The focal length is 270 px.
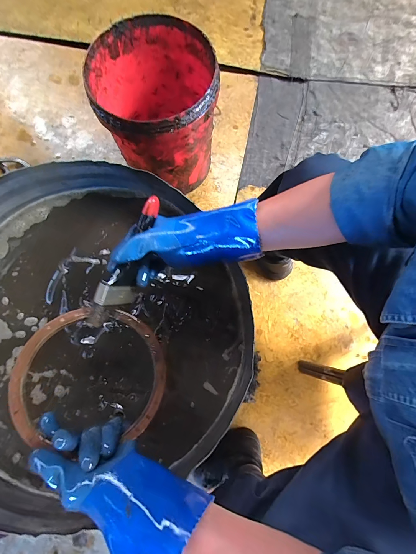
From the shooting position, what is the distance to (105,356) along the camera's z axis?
18.88 inches

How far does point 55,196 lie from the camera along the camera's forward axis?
1.834 ft

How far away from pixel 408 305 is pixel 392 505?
0.282 metres

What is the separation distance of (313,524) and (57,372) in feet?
1.435

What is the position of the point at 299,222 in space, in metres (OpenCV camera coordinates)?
(0.113, -0.068, 0.339)

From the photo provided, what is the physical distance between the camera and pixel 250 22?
3.028 ft

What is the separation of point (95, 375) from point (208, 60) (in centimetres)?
75.0

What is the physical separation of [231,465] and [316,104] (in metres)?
1.063

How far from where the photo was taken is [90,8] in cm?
104.2

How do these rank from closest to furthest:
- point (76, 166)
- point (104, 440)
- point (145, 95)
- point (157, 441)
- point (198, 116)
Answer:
point (104, 440) < point (157, 441) < point (76, 166) < point (198, 116) < point (145, 95)

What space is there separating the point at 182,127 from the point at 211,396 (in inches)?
21.74

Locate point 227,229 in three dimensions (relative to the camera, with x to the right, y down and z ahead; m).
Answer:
(0.025, -0.062, 0.357)

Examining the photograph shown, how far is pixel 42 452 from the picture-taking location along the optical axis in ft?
1.014

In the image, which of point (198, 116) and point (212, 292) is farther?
point (198, 116)

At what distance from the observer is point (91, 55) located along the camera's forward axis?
633mm

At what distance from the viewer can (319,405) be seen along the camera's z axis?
0.754 m

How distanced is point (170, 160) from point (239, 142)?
31.8 centimetres

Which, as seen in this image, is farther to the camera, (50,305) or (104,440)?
(50,305)

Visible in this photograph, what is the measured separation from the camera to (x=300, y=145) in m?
0.886

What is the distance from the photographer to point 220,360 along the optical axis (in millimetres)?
480

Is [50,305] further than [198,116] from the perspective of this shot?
No

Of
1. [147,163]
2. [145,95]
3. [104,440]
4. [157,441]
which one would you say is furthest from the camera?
[145,95]

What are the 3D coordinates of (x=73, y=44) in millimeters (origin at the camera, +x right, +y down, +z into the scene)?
(-487, -843, 987)
